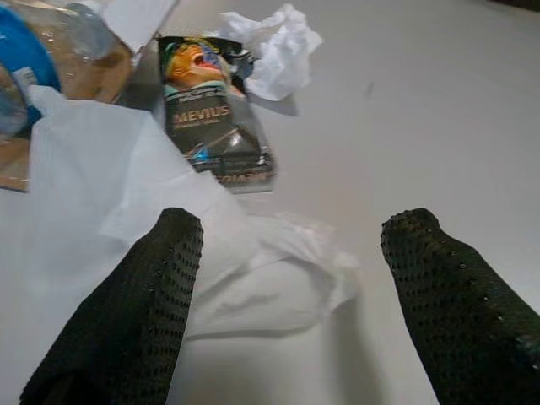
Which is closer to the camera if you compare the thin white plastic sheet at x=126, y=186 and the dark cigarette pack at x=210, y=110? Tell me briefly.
The thin white plastic sheet.
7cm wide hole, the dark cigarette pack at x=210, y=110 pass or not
yep
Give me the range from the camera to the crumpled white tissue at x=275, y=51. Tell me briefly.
I'd say 23.1cm.
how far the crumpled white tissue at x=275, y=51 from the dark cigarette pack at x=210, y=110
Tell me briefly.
Straight line: 8.7cm.
